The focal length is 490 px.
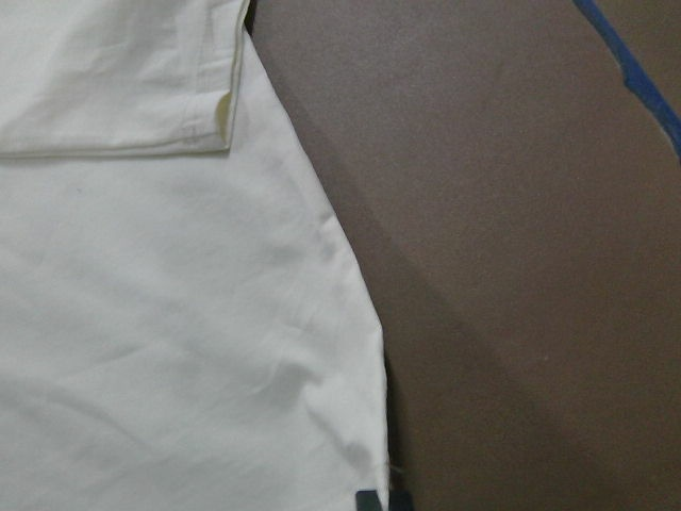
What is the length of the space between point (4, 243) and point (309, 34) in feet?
0.606

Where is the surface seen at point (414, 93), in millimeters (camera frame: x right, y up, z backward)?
(33, 73, -224)

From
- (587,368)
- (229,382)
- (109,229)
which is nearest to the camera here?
(587,368)

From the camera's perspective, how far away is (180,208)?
0.763ft

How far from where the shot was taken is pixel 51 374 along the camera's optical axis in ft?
0.745

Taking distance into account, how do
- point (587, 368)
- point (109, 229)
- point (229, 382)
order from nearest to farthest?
point (587, 368), point (229, 382), point (109, 229)

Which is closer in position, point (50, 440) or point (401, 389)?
point (401, 389)

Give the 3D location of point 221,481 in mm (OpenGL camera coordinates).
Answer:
(-49, -94, -202)

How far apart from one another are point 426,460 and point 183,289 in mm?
127

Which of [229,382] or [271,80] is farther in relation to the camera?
[271,80]

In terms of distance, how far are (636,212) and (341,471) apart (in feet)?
0.509

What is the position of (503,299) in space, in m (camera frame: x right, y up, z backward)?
(0.065, -0.018, -0.197)

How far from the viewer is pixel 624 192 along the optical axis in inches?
7.76

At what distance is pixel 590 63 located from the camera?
8.31 inches

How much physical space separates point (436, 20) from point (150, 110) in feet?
0.476

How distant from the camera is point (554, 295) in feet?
0.637

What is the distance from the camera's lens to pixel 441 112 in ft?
0.719

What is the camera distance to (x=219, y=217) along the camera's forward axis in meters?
0.227

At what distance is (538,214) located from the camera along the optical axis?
20.2 cm

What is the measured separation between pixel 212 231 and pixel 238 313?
0.134 ft

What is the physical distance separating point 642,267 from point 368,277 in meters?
0.107

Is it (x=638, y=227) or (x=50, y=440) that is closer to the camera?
(x=638, y=227)

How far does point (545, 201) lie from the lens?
0.202 metres
